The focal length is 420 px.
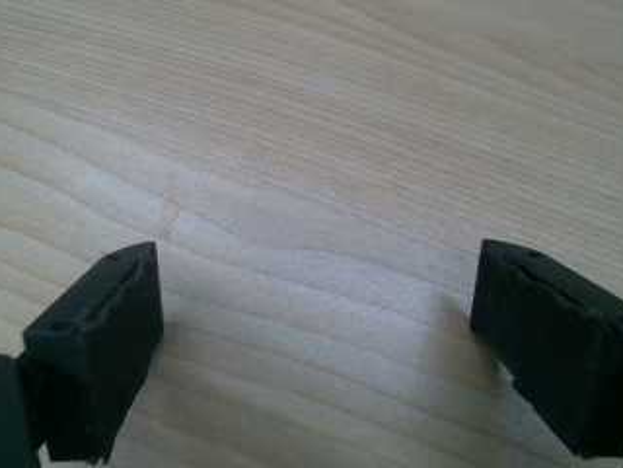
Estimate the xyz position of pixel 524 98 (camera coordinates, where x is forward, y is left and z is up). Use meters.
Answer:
(0.149, -0.072, 0.046)

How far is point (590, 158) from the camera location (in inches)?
5.42

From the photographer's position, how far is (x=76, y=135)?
0.424ft

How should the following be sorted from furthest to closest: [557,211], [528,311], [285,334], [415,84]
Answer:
1. [415,84]
2. [557,211]
3. [285,334]
4. [528,311]

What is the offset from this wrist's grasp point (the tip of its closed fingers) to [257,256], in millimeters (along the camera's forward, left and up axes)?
(0, 15, 0)

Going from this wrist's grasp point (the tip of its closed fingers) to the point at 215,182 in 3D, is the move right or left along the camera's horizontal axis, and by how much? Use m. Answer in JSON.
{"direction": "left", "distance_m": 0.029}

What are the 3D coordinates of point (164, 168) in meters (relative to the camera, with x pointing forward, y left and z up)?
(0.125, 0.045, 0.020)

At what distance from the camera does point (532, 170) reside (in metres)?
0.13

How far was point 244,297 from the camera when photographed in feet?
0.35

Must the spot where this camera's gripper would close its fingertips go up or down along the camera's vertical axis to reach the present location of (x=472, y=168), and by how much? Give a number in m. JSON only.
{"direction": "up", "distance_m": 0.026}

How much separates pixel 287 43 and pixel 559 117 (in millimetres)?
97

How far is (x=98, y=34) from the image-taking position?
0.504 ft

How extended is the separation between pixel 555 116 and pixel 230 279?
0.12 m

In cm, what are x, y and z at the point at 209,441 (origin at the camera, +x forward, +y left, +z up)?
(9.0, 2.2, -4.5)

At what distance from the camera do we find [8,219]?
0.370 ft

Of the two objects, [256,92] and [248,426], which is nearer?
[248,426]

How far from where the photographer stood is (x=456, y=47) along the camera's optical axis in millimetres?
161

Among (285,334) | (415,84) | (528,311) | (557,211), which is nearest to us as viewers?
(528,311)

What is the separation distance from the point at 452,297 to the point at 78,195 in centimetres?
10.8

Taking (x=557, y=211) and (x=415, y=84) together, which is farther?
(x=415, y=84)

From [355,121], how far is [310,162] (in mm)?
23

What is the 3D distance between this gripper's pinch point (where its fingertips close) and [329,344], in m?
0.02

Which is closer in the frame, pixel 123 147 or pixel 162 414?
pixel 162 414

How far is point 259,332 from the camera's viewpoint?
10.3 centimetres

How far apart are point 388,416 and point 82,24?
17.2 cm

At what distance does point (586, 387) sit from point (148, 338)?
0.241ft

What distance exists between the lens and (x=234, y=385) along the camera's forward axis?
0.10m
